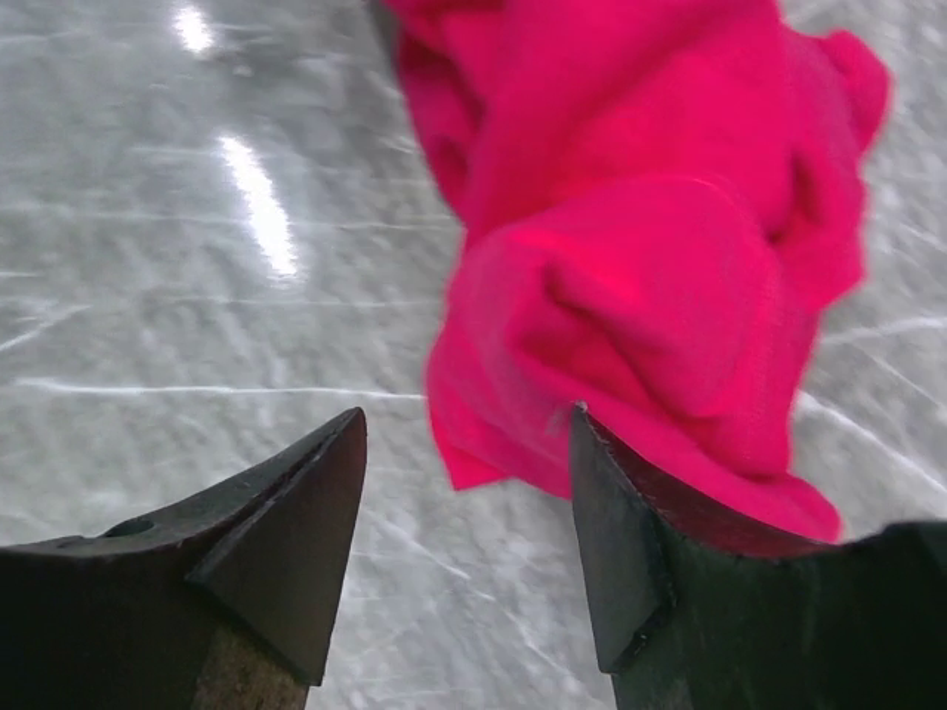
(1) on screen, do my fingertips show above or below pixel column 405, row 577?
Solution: above
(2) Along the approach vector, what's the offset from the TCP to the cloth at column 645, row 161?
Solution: about 0.075 meters
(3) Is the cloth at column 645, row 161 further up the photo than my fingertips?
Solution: yes
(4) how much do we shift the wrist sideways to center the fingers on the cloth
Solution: right by 0.053 meters
